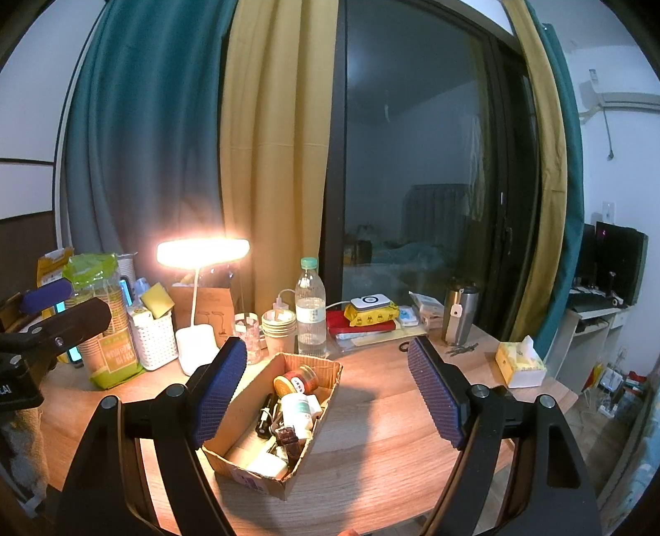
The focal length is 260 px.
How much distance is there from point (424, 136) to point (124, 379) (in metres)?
1.190

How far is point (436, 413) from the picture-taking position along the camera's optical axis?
0.081m

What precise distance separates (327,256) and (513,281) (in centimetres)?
91.6

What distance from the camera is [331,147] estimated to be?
2.191 ft

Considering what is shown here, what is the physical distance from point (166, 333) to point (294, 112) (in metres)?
0.610

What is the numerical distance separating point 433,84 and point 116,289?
4.098 feet

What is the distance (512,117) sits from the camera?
824 millimetres

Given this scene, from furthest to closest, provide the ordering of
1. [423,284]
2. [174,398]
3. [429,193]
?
[423,284], [429,193], [174,398]

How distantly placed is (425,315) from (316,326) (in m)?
0.335

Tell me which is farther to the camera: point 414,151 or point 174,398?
point 414,151

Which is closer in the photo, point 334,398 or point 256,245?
point 334,398

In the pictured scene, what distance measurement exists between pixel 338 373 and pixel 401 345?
254 millimetres

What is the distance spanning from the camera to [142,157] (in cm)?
47.5

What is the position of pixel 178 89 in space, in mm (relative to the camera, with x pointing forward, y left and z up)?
(460, 398, 471)

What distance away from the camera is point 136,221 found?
531 millimetres

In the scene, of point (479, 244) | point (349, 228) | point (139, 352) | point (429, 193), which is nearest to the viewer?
point (139, 352)

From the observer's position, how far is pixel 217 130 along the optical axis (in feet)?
1.582

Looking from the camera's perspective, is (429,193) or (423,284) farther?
(423,284)

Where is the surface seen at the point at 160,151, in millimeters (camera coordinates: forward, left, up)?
(496, 432, 300)

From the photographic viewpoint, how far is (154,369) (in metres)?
0.437

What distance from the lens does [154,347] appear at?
0.437 meters

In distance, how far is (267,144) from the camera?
548 mm

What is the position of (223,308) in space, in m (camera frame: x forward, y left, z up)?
(0.541, 0.243, -0.091)
